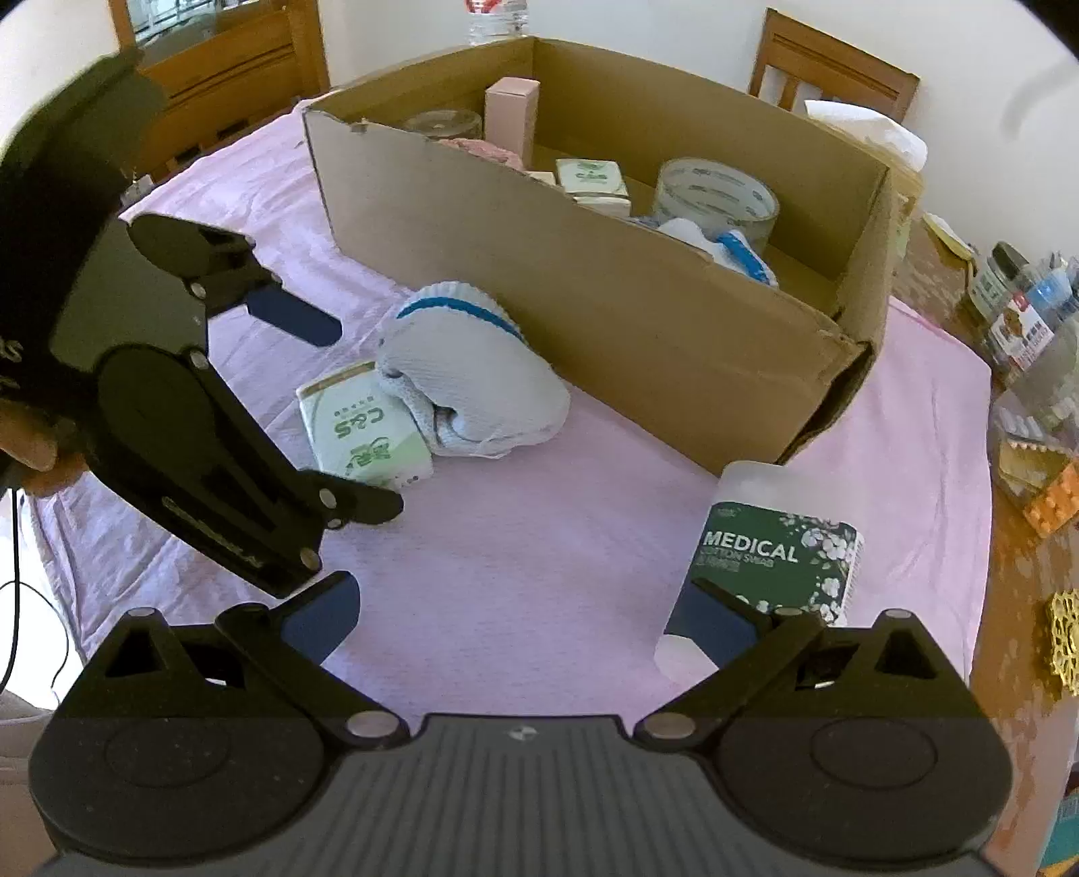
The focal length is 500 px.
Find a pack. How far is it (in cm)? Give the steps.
Location: (364, 424)
Opposite edges: (312, 455), (410, 413)
Size in the image = √((410 - 312)² + (455 - 413)²) = 107 px
Actual size ≈ 4.5 cm
Distance from the camera = focal length · actual size / size in the image = 500 · 4.5 / 107 = 21.0 cm
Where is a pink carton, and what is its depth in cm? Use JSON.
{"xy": [512, 112], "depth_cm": 27.3}
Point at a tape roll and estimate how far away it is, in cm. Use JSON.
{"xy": [714, 192], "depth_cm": 29.8}
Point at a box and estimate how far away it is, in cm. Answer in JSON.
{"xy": [607, 297], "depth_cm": 17.3}
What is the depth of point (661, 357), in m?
0.180
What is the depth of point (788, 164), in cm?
25.2
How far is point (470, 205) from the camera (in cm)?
18.0
